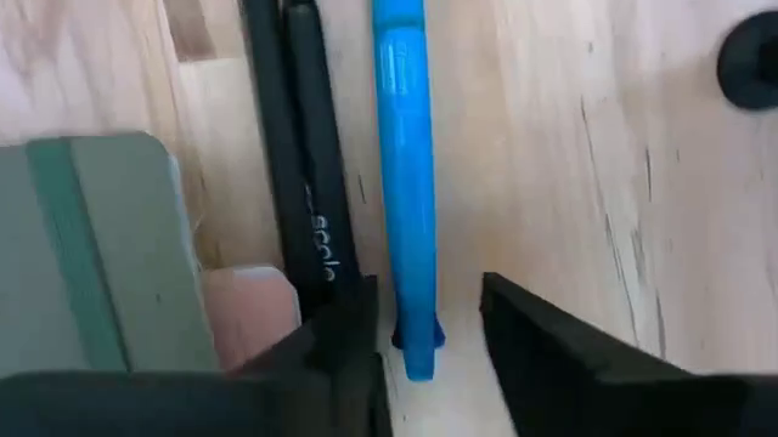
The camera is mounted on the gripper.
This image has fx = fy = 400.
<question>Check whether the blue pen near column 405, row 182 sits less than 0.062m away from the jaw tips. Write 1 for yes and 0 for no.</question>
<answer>1</answer>
